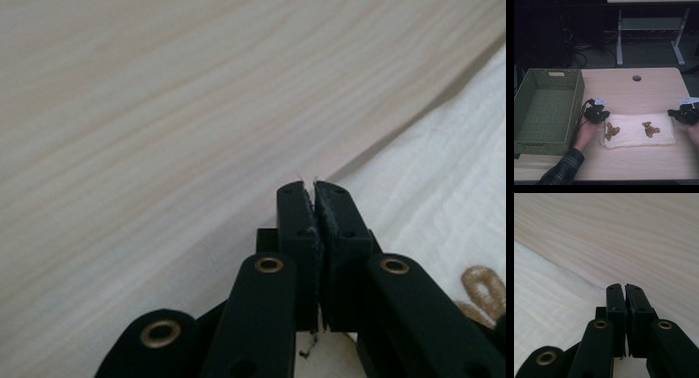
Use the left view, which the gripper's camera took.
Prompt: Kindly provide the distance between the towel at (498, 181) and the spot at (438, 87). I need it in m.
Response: My estimate is 0.063 m.

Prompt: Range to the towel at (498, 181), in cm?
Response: About 15.5 cm.

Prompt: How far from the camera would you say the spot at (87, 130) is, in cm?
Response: Depth: 17.3 cm.

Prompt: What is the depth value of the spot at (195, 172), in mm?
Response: Roughly 161 mm from the viewpoint.

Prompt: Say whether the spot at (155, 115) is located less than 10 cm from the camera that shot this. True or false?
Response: false

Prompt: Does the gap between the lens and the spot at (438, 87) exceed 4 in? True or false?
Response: true

